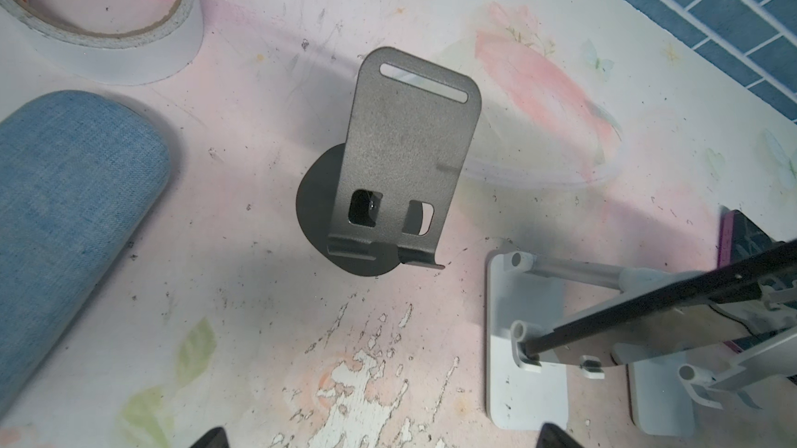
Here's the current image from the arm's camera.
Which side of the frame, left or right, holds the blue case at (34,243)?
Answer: left
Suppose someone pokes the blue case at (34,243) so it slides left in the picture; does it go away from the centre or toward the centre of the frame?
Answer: away from the centre
